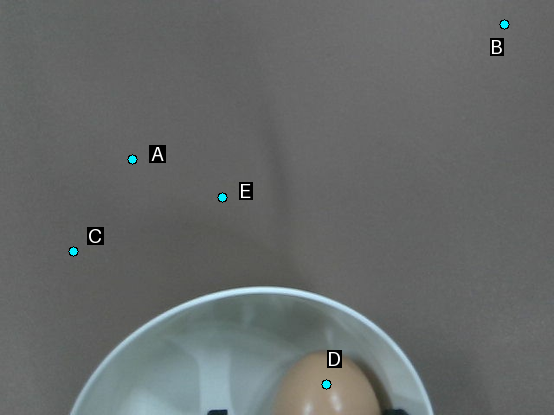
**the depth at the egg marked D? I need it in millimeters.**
140

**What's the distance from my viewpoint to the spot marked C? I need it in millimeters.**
173

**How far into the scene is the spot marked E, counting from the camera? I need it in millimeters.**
174

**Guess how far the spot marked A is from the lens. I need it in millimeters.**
172

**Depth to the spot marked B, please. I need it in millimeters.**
175

